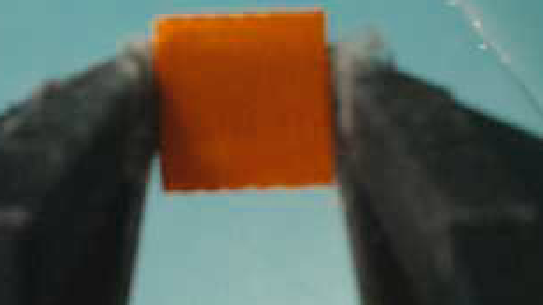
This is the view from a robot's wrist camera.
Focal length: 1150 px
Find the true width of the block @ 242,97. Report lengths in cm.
about 2 cm
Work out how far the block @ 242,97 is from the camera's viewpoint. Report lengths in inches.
about 6 in
